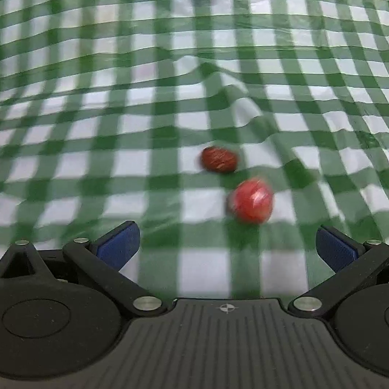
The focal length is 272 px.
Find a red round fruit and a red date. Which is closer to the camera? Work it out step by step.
Red round fruit: pixel (252, 201), depth ≈ 18.7 cm
Red date: pixel (219, 159), depth ≈ 22.8 cm
Comparison: 18.7 < 22.8
Closer to the camera: red round fruit
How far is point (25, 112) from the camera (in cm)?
28.4
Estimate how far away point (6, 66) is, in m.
0.322
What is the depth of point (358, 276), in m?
0.066
